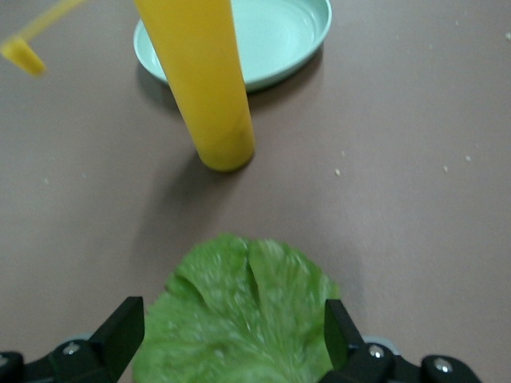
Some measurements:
In the picture, do the jaws of the gripper sit to the left or to the right of the yellow squeeze bottle seen at (x=204, y=80)?
right
Along the gripper's pointing axis, does a displacement of 0.081 meters leave the fingertips short of the plane level with the mint green plate seen at (x=279, y=32)? Answer yes or no.
yes
If the gripper travels 0.05 meters the way it's pointing, do its fingertips pass the point level with the yellow squeeze bottle seen at (x=204, y=80)? Answer yes or no.
yes
